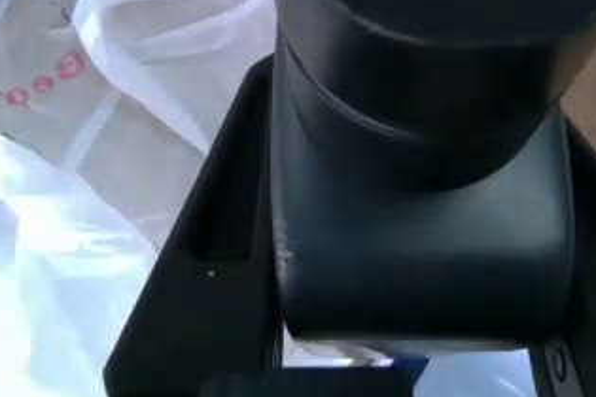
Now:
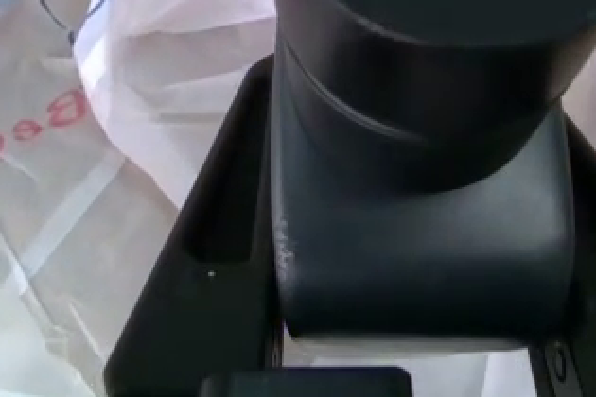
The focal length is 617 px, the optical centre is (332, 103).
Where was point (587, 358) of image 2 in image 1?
on the gripper
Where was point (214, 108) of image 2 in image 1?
[180, 54]
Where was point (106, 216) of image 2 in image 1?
[113, 138]
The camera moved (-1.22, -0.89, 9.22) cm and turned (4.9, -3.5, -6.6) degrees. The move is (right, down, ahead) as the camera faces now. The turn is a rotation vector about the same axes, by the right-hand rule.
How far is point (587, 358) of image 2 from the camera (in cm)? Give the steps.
Match in image 1: it moves with the camera, so can't triangulate
Estimated depth ≈ 7.1 cm
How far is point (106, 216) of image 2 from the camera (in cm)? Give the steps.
Match in image 1: (113, 138)
Lens distortion: small
Without the rotation = (113, 138) rotated by (-4.9, 3.5, 6.6) degrees = (148, 167)
Disparity in y = 167 - 216 = -49 px
Pixels from centre = 167 - 103 = 64 px
Depth = (focal length * move down - pixels from centre * move ahead) / disparity = (617 * (-0.89) - 64 * 9.22) / (-49) = (-549.13 - 590.08) / (-49) = -1139.21 / (-49) = 23.2 cm
